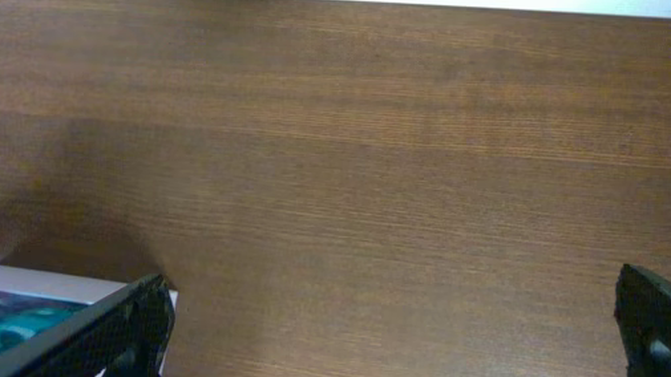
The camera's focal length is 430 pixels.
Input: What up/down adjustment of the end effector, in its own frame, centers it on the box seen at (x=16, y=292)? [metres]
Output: down: 0.164 m
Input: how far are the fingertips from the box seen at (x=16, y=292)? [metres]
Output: 0.356 m
